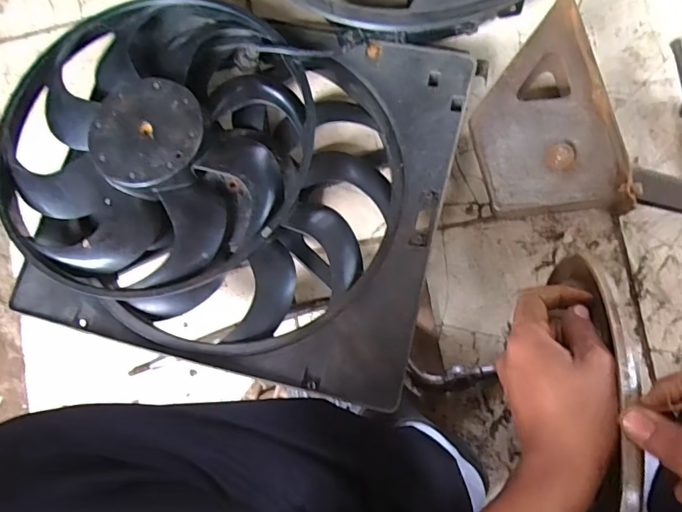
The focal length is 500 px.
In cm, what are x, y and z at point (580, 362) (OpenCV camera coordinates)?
(15.2, 6.8, 31.3)

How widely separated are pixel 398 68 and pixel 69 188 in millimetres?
398

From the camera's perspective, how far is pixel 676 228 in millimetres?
582

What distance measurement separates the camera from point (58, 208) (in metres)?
0.549

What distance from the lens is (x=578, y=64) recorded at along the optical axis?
0.538 m

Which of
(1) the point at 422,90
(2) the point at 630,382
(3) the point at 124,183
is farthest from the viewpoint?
(1) the point at 422,90

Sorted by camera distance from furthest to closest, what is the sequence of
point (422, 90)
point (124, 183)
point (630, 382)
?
point (422, 90) > point (124, 183) > point (630, 382)

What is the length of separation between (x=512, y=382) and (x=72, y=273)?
0.457 m

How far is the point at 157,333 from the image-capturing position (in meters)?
0.546

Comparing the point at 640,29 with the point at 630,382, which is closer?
the point at 630,382

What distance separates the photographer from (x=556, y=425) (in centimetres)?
30.3

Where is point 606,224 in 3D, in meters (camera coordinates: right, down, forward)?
(0.313, -0.036, 0.592)

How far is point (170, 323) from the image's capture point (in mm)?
631

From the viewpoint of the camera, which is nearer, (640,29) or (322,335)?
(322,335)

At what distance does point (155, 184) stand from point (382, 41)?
30.5cm

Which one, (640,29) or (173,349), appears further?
(640,29)

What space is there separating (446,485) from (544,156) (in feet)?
1.182

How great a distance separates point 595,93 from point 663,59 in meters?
0.143

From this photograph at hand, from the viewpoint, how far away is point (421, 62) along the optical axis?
586 mm

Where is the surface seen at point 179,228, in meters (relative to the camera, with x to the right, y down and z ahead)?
(-0.173, -0.028, 0.527)

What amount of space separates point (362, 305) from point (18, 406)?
0.490m

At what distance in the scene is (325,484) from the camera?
351mm

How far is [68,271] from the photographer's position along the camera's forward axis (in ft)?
1.738
